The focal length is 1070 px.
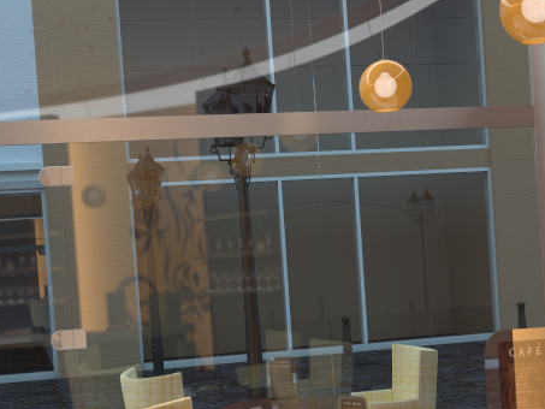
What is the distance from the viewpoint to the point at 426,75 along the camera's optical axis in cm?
717

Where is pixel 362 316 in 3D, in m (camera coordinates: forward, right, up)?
(6.95, 0.59, -0.74)

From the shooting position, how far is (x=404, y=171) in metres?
7.09

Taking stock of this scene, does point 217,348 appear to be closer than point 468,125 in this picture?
Yes

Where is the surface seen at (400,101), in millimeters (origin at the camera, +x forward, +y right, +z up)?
(6001, 710, 569)

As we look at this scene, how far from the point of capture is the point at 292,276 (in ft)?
22.5

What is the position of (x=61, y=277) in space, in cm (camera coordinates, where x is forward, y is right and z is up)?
(652, -129, -45)

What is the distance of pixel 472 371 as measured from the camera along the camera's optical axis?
711 centimetres

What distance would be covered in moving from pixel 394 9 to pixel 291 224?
1.59m

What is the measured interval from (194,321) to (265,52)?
178 centimetres

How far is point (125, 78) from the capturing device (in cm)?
670

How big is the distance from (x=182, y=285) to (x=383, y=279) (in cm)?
133

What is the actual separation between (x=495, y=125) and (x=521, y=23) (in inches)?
120

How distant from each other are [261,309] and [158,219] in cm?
87

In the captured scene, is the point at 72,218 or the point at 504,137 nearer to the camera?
the point at 72,218

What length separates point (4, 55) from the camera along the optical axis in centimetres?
653

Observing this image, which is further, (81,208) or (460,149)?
(460,149)

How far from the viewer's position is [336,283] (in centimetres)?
693

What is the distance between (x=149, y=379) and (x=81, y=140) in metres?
1.53

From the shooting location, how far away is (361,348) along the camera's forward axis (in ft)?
22.8

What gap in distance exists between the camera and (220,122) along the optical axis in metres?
6.81
